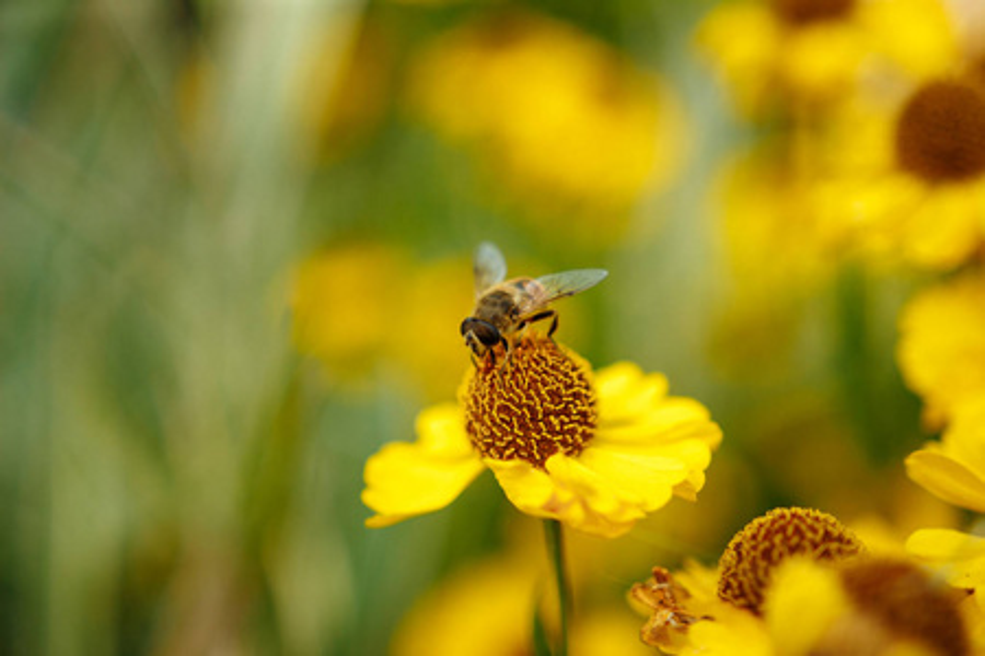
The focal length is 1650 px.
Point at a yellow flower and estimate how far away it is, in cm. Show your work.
Position in the image: (552, 442)
Opposite edges: (368, 464), (719, 434)
Apparent size = √((719 - 368)² + (464 - 434)²) = 352 px
Physical size ≈ 3.9 cm
Distance = focal length · physical size / apparent size = 1650 · 3.9 / 352 = 18.3 cm
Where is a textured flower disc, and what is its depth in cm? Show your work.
Position in the image: (775, 549)
Opposite edges: (719, 580), (839, 523)
Apparent size = √((839 - 719)² + (580 - 523)²) = 133 px
Physical size ≈ 1.2 cm
Distance = focal length · physical size / apparent size = 1650 · 1.2 / 133 = 14.9 cm
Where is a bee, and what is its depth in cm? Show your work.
Position in the image: (515, 300)
Opposite edges: (462, 324), (603, 270)
Apparent size = √((603 - 462)² + (324 - 270)²) = 151 px
Physical size ≈ 1.8 cm
Distance = focal length · physical size / apparent size = 1650 · 1.8 / 151 = 19.7 cm
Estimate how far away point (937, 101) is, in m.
0.247
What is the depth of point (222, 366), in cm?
29.6
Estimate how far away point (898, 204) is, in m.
0.236
